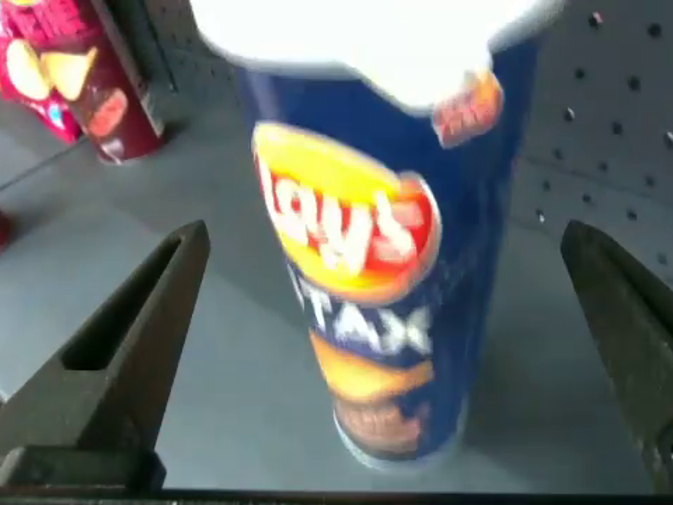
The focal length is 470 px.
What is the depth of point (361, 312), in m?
0.12
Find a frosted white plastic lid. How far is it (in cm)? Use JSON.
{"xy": [412, 44], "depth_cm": 7.4}
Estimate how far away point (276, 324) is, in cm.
28.9
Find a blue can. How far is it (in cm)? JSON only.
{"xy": [384, 180], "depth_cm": 8.9}
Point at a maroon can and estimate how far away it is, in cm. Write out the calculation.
Pixel: (70, 32)
Edges: (58, 90), (125, 47)
Span in pixels = √((125 − 58)² + (90 − 47)²) = 80 px
Real span ≈ 6.1 cm
Distance = focal length × real span ÷ span in pixels = 470 × 6.1 ÷ 80 = 35.8 cm
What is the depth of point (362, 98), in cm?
7.8
